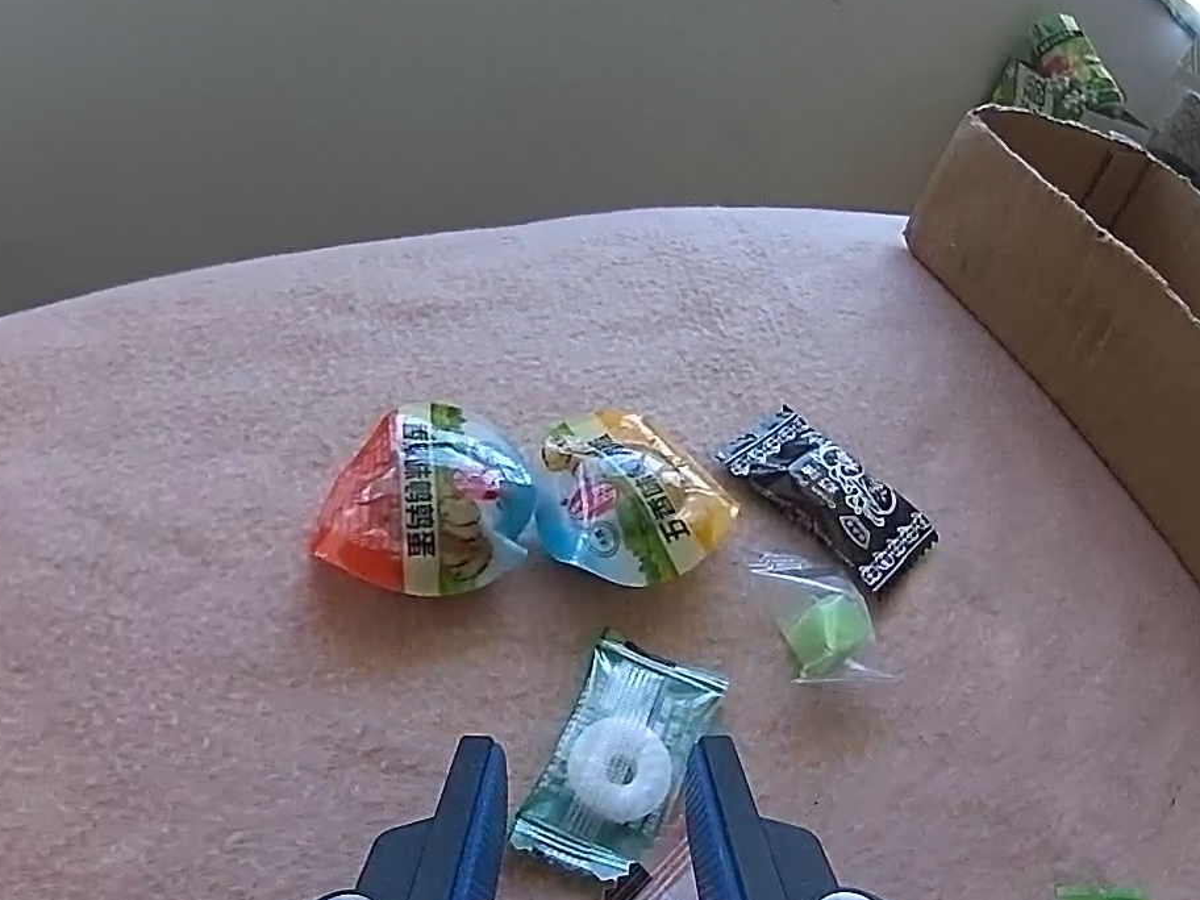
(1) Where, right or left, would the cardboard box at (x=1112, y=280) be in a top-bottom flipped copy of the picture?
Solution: right
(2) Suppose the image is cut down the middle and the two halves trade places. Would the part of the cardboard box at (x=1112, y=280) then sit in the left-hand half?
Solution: yes
